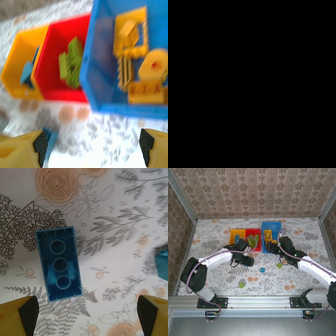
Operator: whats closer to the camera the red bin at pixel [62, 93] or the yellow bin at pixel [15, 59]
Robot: the red bin
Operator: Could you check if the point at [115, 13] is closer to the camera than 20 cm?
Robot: no
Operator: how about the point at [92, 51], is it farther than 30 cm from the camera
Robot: no
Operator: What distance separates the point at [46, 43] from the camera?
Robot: 30.7 cm
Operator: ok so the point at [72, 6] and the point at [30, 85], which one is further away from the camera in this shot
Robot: the point at [72, 6]
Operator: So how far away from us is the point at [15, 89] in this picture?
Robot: 36.2 cm
